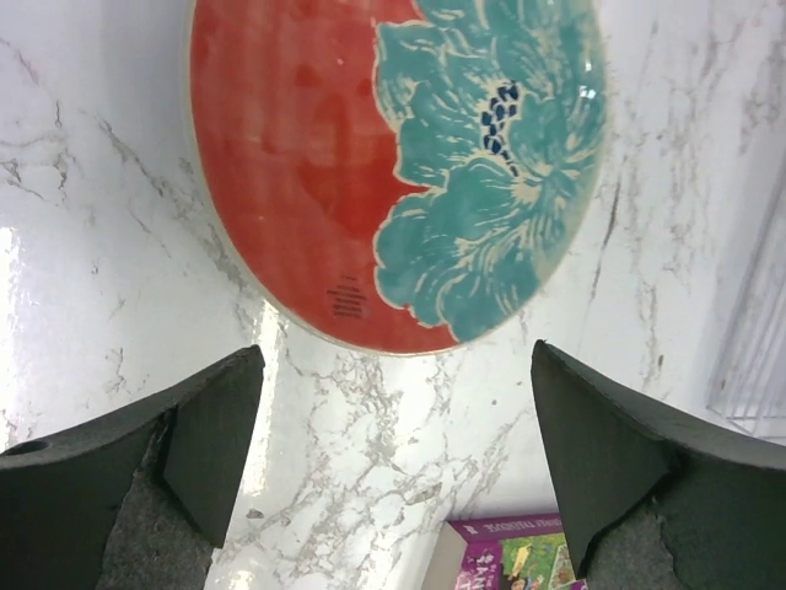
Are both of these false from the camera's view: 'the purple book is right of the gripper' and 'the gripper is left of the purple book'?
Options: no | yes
no

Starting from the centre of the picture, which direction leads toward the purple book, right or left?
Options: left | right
right

